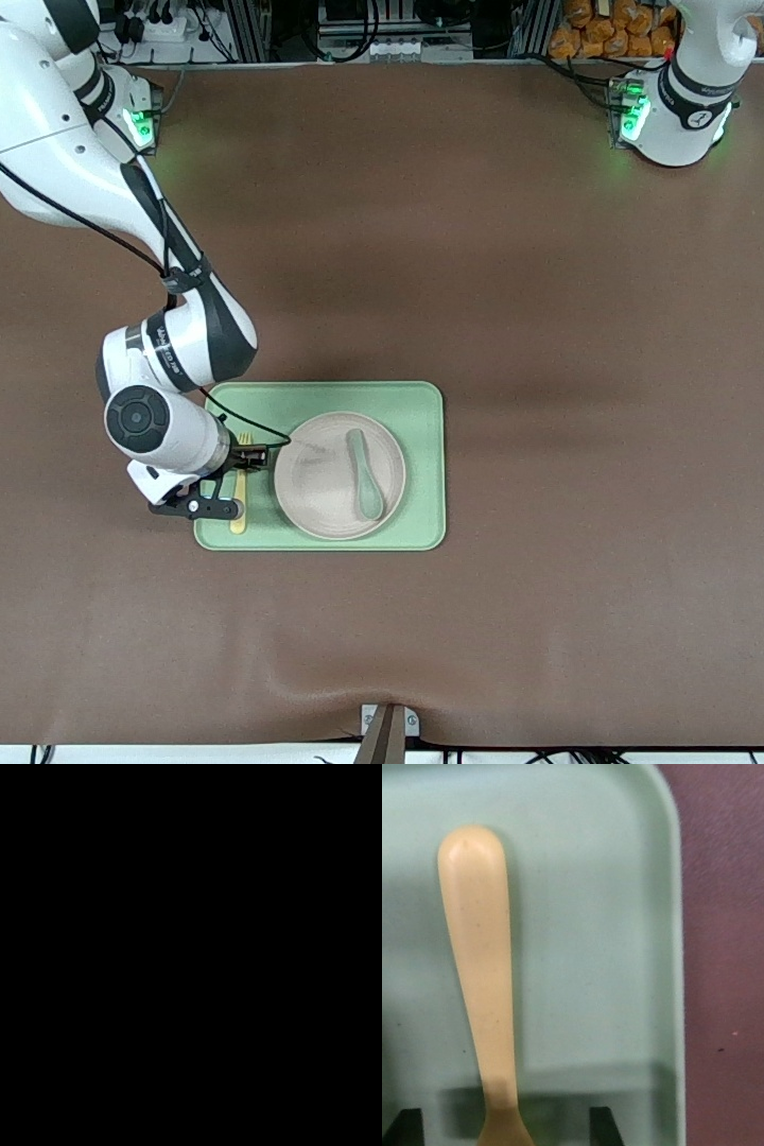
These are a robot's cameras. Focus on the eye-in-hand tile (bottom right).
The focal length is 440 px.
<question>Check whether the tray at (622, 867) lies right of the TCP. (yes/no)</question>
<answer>Yes</answer>
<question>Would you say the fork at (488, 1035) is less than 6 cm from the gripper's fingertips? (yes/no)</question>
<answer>Yes</answer>
